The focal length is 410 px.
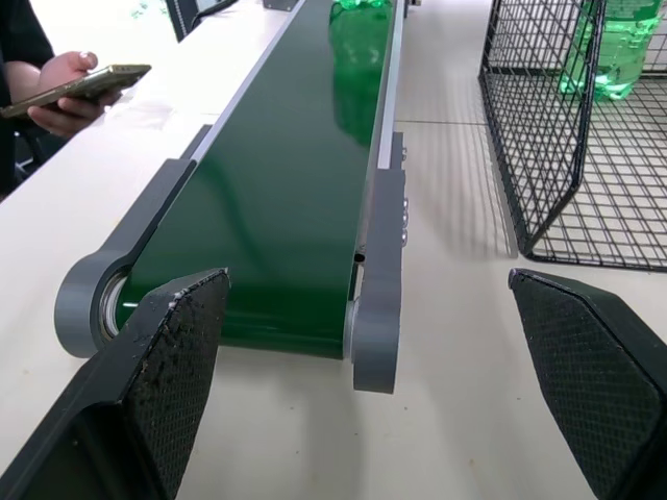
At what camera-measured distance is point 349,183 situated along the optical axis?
179mm

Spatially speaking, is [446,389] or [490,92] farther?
[490,92]

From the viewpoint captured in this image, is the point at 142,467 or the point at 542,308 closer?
the point at 142,467

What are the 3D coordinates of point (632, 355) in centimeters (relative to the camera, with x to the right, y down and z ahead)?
(4.5, 1.6, 6.1)

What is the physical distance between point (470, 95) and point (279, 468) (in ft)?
1.122

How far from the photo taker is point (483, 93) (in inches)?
14.56

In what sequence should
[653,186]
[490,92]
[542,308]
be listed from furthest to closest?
[490,92], [653,186], [542,308]

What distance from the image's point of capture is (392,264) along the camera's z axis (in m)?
0.136

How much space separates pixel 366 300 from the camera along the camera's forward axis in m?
0.127

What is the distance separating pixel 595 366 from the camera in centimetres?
6.9

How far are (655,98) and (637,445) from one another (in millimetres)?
403

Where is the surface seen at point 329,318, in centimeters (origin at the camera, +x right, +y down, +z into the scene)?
(-0.1, 2.1, 13.3)

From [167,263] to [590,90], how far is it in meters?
0.176

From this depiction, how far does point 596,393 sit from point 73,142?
0.432 metres

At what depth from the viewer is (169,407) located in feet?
0.219

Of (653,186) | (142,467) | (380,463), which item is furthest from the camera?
(653,186)

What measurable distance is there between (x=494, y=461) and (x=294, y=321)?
0.092 m

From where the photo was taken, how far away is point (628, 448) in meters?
0.061

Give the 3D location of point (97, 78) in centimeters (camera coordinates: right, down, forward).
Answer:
(-24.7, -18.2, 42.5)

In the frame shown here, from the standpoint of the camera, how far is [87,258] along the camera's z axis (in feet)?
0.494

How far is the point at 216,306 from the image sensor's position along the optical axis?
9.5cm

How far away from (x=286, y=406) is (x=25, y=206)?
0.251 m

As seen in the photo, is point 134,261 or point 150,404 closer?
point 150,404
